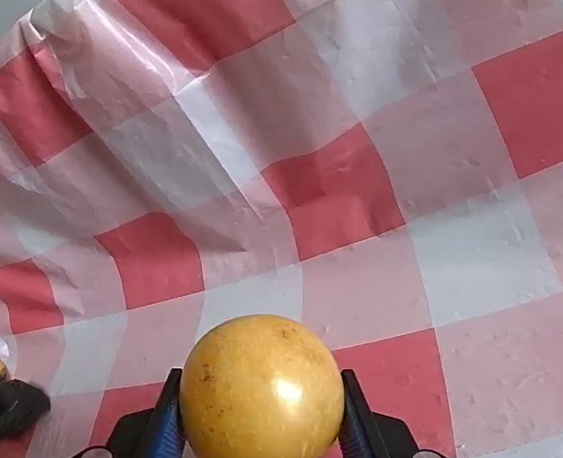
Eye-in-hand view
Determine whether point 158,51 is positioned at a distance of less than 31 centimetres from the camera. yes
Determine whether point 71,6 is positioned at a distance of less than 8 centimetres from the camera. no
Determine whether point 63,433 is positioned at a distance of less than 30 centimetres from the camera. yes
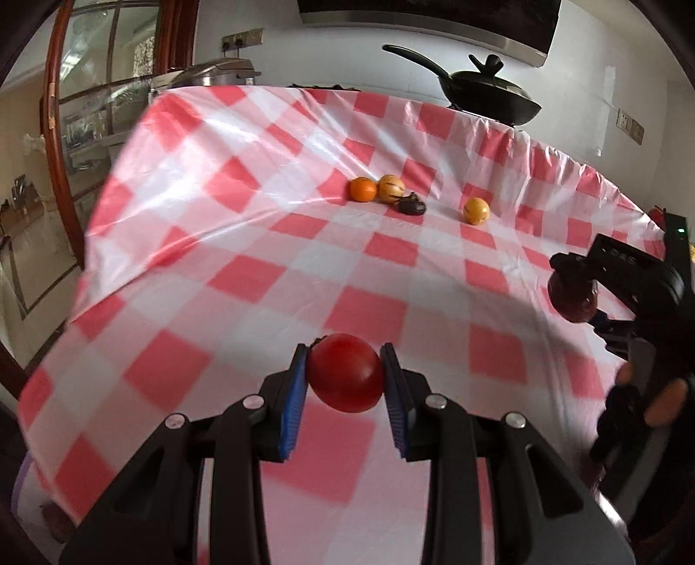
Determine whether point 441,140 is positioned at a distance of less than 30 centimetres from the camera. no
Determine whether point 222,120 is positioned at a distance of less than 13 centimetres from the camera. no
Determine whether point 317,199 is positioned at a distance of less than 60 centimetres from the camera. yes
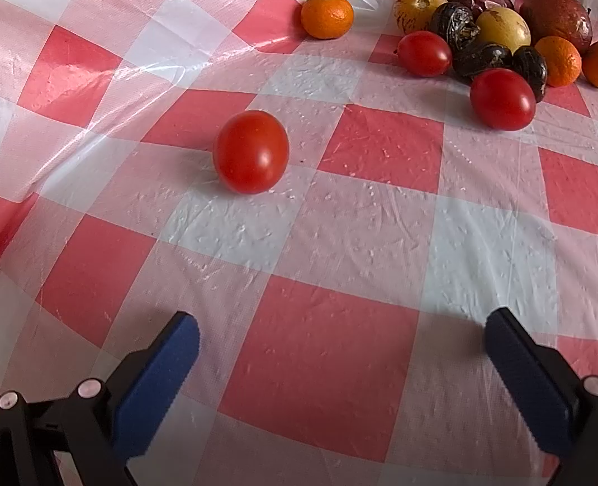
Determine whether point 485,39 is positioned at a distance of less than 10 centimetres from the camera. no
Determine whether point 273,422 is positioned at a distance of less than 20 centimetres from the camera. yes
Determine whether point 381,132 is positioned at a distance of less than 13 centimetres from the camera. no
